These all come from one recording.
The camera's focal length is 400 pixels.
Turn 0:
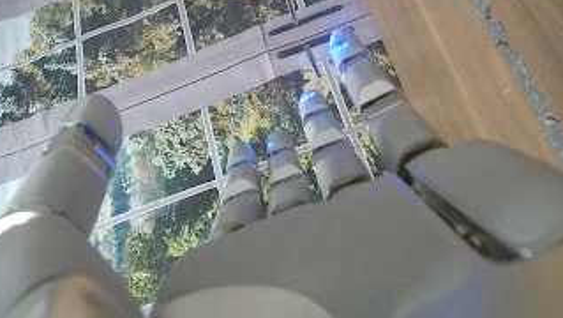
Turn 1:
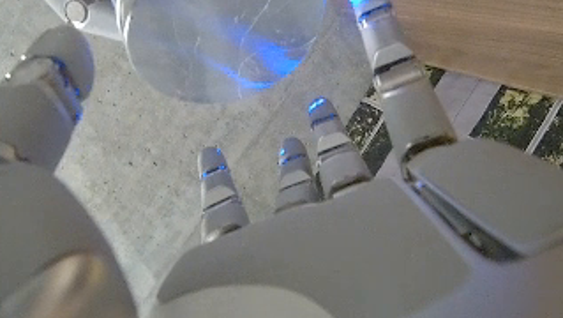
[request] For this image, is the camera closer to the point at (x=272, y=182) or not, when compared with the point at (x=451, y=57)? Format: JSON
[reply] {"result": false}
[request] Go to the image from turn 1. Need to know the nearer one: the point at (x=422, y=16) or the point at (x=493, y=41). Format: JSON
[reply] {"result": "point at (x=493, y=41)"}
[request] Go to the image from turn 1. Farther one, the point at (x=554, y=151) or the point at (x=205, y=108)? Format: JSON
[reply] {"result": "point at (x=205, y=108)"}
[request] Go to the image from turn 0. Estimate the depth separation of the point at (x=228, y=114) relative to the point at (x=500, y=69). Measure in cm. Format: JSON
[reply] {"result_cm": 29.4}
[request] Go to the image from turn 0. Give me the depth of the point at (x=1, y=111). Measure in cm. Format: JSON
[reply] {"result_cm": 66.2}
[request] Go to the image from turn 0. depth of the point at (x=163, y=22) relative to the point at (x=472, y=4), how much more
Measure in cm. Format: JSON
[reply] {"result_cm": 36.5}
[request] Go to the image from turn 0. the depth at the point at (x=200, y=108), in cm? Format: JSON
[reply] {"result_cm": 60.2}
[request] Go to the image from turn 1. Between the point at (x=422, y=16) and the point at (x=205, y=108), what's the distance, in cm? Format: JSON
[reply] {"result_cm": 52.5}
